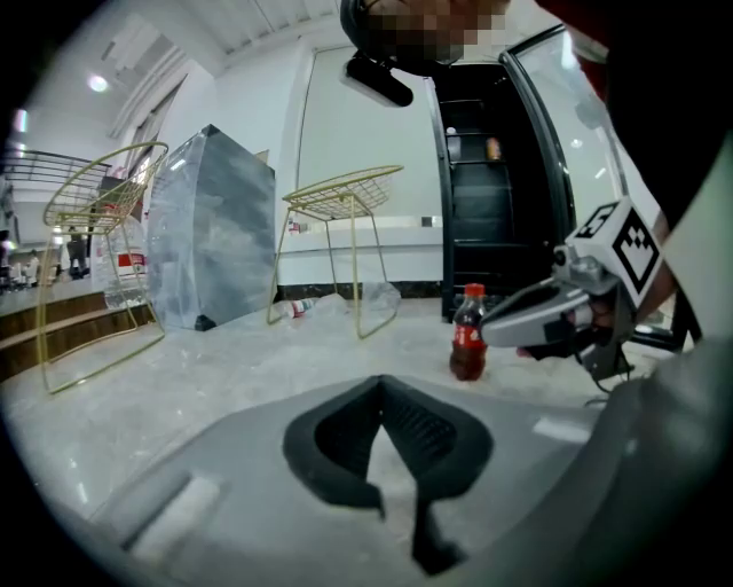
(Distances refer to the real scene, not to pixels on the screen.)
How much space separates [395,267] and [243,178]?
908 millimetres

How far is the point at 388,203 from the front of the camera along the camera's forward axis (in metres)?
1.068

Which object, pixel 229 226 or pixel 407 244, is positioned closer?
pixel 229 226

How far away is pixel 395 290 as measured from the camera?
0.828 m

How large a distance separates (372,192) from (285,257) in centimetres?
68.5

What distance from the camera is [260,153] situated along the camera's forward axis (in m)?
0.831

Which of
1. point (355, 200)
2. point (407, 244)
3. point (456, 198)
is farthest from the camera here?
point (407, 244)

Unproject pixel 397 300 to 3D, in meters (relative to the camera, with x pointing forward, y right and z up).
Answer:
(0.808, 0.105, -0.053)

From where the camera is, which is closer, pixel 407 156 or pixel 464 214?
pixel 464 214

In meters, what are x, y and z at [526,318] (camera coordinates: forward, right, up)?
(0.115, 0.124, -0.024)

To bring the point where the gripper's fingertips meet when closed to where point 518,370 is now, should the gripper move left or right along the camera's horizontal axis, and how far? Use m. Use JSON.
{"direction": "right", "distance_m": 0.251}

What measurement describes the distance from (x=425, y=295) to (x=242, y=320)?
909mm

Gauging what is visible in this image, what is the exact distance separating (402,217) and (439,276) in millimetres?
467

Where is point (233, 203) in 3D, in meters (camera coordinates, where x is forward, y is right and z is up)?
(0.590, -0.635, 0.384)

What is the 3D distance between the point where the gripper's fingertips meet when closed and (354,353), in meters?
0.283

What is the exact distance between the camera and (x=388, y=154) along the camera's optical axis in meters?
1.004

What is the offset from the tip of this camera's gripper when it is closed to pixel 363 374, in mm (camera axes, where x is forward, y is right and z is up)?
(184, -30, -100)

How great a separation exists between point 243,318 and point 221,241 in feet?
1.116

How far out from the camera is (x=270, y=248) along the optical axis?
2.925 ft

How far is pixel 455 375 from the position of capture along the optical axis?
0.264 metres

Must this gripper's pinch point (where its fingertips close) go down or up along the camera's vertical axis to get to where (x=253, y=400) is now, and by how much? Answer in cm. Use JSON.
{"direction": "down", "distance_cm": 11.9}

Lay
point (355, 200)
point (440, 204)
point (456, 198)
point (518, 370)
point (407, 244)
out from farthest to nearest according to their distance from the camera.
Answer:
point (440, 204), point (407, 244), point (456, 198), point (355, 200), point (518, 370)

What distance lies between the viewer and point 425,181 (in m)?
1.026

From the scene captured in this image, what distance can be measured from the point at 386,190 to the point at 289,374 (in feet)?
3.750

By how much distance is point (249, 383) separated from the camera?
24.7 centimetres

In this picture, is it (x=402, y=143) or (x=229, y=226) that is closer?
(x=229, y=226)

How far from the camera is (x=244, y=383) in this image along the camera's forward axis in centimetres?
24.5
